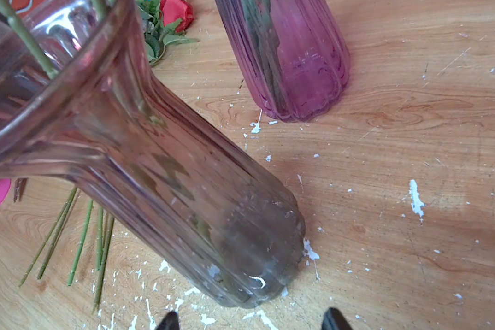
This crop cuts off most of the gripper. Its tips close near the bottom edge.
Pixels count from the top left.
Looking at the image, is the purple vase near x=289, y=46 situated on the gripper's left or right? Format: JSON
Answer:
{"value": "right"}
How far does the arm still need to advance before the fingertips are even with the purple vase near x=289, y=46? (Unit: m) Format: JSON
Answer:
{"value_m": 0.217}
